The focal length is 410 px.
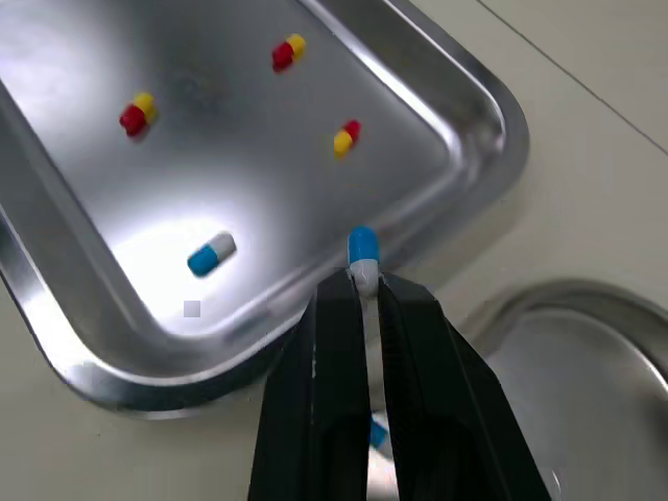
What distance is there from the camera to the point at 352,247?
0.370 ft

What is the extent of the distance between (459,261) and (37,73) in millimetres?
224

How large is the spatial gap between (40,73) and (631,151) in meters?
0.310

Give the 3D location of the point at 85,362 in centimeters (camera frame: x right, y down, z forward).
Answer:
(-8.0, 3.5, 13.0)

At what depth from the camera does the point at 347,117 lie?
20.8cm

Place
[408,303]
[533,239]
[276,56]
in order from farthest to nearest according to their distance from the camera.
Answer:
[276,56] → [533,239] → [408,303]

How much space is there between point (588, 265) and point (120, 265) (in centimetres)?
20.3

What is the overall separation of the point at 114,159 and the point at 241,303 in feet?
0.303

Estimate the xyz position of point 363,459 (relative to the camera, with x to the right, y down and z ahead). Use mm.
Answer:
(4, 31, 62)

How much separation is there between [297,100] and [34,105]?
12.6 centimetres

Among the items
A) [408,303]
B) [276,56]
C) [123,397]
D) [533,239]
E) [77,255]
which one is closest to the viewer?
[408,303]

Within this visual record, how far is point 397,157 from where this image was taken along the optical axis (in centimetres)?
20.0

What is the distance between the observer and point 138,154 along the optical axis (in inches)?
7.42

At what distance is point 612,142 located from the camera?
218 millimetres

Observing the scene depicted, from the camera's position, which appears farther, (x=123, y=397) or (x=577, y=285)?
(x=577, y=285)

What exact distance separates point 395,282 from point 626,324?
136 mm

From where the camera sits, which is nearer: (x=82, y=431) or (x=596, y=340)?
(x=82, y=431)

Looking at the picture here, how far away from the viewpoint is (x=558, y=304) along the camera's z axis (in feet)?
0.567

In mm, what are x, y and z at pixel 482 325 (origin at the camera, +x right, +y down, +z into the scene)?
(61, 30, 168)

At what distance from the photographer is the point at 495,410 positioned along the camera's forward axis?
0.203 feet

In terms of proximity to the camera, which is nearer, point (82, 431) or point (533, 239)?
point (82, 431)

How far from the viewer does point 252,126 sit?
0.659ft

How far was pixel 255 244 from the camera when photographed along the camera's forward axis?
0.176 metres
